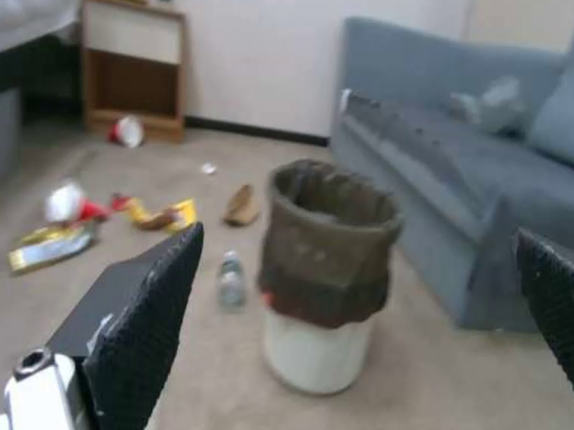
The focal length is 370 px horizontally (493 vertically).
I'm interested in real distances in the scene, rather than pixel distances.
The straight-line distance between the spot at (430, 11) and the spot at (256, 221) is 144.3 centimeters.
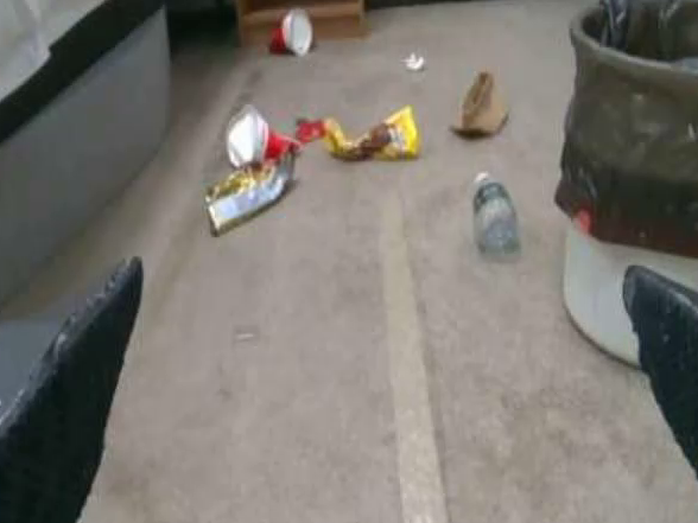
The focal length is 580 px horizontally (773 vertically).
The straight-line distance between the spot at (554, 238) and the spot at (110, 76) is 76.0 centimeters.
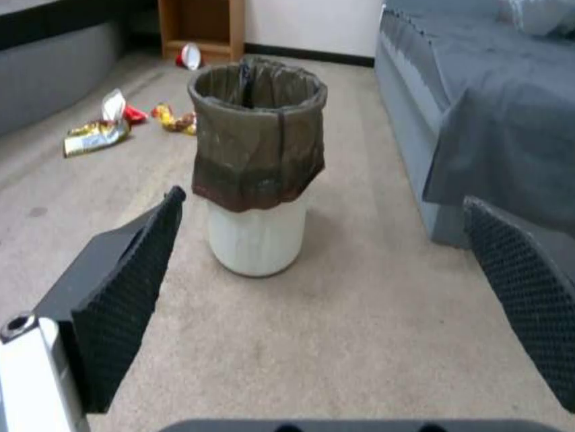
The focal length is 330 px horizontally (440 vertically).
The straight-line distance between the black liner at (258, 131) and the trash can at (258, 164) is 4.2 centimeters.
